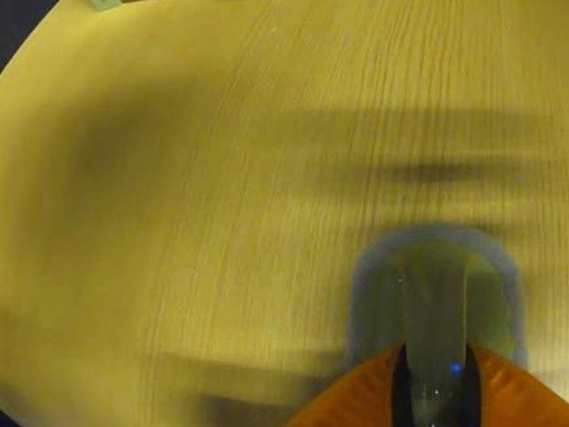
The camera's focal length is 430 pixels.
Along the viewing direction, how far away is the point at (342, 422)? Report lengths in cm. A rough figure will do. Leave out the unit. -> 10
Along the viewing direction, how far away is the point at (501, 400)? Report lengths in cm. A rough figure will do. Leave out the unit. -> 10
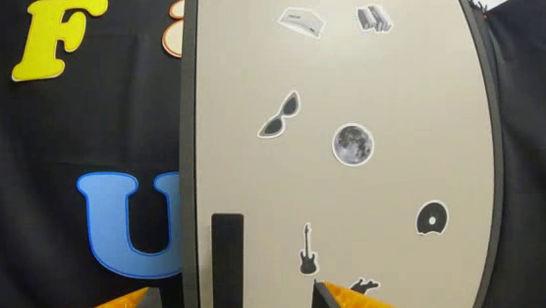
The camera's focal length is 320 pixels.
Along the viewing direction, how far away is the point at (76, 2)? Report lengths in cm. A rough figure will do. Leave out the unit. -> 71
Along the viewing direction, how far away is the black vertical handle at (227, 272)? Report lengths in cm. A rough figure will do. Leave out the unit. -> 28
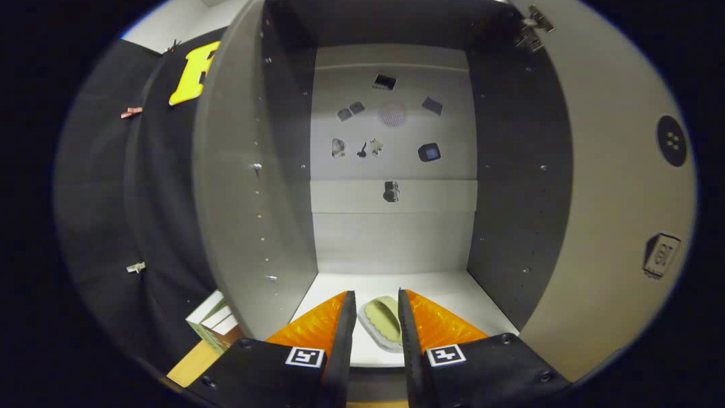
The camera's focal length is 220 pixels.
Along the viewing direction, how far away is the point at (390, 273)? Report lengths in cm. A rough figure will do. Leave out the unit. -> 48
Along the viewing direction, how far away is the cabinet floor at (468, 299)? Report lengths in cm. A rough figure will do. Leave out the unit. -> 35
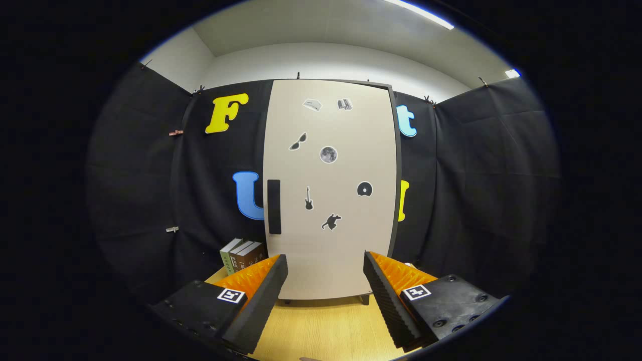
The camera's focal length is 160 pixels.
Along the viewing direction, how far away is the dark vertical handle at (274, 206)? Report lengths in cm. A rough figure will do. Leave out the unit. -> 36
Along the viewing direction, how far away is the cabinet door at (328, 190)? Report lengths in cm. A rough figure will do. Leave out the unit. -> 39
